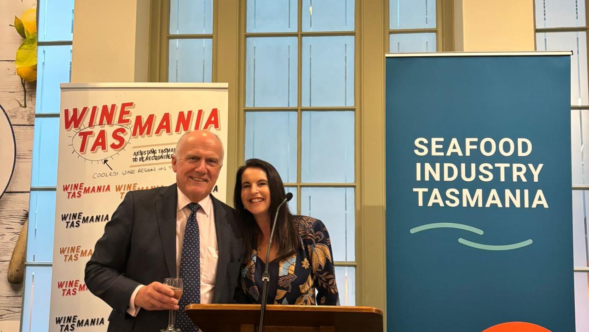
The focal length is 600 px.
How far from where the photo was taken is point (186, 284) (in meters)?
2.51

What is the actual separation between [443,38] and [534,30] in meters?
0.61

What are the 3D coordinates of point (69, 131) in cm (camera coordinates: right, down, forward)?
(-131, -20, 349)

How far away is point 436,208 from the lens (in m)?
3.08

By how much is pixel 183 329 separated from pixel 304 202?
173 centimetres

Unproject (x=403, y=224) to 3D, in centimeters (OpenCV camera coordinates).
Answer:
(56, 30, 309)

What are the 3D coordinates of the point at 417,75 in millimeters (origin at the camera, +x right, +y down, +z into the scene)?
(654, -480, 3191)

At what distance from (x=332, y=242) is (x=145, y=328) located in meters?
1.81

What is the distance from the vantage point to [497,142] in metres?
3.08

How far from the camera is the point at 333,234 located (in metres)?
4.05

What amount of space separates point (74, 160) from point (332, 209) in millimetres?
1678

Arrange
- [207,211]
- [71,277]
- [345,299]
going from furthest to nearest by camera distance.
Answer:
[345,299]
[71,277]
[207,211]

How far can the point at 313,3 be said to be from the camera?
168 inches

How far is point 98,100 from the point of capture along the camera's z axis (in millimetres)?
3508

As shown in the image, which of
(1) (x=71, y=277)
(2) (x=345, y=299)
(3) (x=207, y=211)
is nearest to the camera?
(3) (x=207, y=211)

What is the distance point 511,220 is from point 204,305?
176cm

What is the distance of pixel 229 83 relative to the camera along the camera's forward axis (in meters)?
4.23

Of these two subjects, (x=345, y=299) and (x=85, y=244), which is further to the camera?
(x=345, y=299)

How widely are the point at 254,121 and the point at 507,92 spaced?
1756mm

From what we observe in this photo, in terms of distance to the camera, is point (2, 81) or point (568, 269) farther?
point (2, 81)

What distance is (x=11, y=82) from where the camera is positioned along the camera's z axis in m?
4.38

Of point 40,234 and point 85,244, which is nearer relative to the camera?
point 85,244

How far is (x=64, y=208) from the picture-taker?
3428 millimetres
